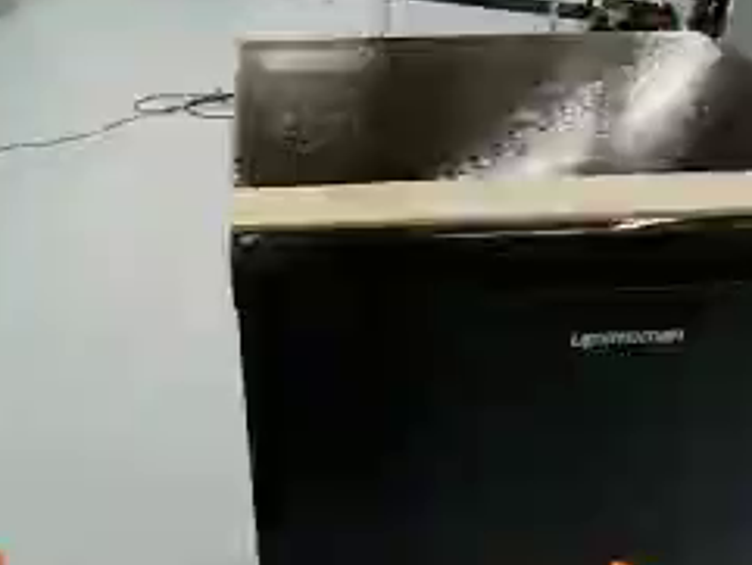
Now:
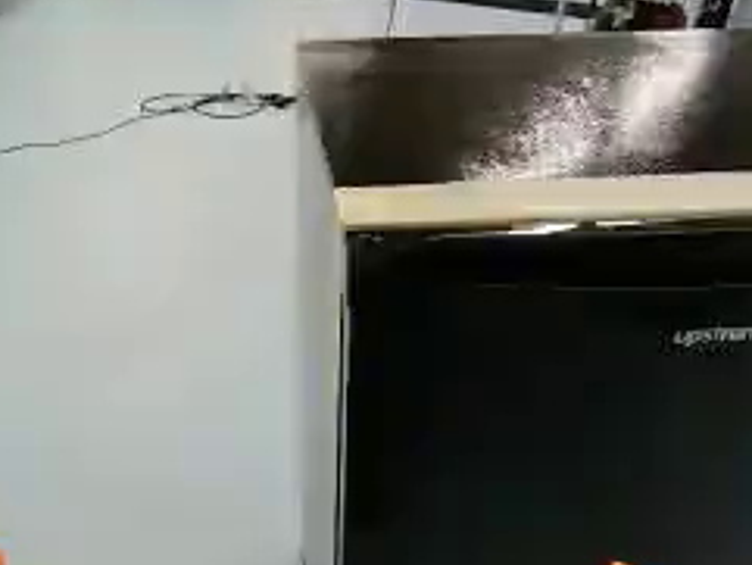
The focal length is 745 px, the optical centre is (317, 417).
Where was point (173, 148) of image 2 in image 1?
[165, 149]
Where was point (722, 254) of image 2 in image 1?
[622, 257]
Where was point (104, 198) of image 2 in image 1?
[93, 198]
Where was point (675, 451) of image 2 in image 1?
[591, 453]
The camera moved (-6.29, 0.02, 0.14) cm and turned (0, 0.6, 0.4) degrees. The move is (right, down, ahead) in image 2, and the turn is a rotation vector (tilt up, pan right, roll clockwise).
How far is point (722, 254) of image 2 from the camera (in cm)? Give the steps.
Same point in image 1: (622, 257)
Lens distortion: small
With the camera's turn undone = (622, 257) rotated by (0, -0.6, -0.4) degrees = (612, 256)
Shift in x = 612 - 722 = -110 px
Pixels from centre = 612 - 317 = 295 px
Depth = (focal length * move right - pixels from centre * move ahead) / shift = (745 * (-6.29) - 295 * 0.14) / (-110) = (-4686.05 - 41.3) / (-110) = -4727.35 / (-110) = 43.0 cm
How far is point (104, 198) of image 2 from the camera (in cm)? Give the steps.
Same point in image 1: (93, 198)
Lens distortion: small
With the camera's turn undone = (93, 198) rotated by (0, -0.6, -0.4) degrees = (83, 199)
Shift in x = 83 - 104 = -21 px
Pixels from centre = 83 - 317 = -234 px
Depth = (focal length * move right - pixels from centre * move ahead) / shift = (745 * (-6.29) - (-234) * 0.14) / (-21) = (-4686.05 - (-32.76)) / (-21) = -4653.29 / (-21) = 221.6 cm
